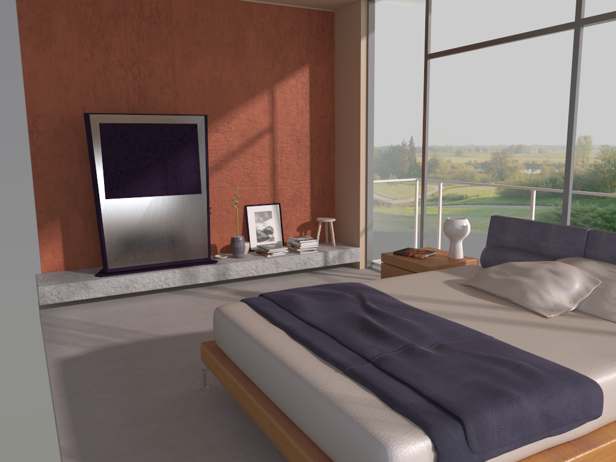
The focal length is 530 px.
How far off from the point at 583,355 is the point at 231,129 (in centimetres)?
463

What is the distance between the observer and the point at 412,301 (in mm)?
3322

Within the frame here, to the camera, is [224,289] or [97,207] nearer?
[97,207]

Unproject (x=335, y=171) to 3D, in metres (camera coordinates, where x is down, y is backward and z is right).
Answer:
(-0.78, -6.91, 0.35)

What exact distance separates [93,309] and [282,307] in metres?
2.71

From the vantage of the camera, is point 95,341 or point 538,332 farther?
point 95,341

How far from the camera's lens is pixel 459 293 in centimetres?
347

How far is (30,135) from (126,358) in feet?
8.71

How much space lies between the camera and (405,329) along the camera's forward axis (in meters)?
2.72

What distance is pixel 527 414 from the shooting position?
6.48 ft

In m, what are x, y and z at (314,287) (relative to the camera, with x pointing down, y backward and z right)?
(0.38, -3.57, 0.05)

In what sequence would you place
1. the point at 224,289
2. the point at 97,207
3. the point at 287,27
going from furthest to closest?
the point at 287,27 → the point at 224,289 → the point at 97,207

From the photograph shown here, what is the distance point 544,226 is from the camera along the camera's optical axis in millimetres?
3851

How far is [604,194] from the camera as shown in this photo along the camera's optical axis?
4.66 meters

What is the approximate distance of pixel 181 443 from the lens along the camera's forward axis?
110 inches

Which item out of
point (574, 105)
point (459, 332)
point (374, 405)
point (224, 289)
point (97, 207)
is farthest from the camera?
point (224, 289)

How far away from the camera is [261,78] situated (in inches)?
246

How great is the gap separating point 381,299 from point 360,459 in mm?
1465

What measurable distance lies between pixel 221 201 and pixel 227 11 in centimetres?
213

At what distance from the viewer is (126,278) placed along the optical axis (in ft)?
17.3

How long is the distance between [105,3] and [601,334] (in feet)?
17.2

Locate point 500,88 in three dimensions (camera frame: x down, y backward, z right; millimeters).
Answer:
(-5770, -21637, 7820)

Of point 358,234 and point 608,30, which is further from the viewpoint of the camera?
point 608,30
